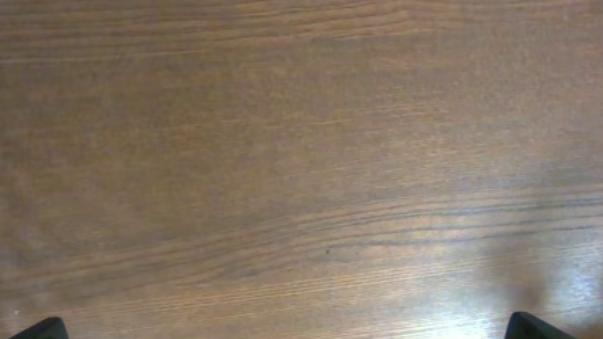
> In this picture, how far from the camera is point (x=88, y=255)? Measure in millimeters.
roughly 318 millimeters
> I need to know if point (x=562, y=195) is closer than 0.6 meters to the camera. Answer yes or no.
yes
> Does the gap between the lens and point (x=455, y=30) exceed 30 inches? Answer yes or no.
no
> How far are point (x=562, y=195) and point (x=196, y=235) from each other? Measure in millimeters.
roughly 296 millimeters
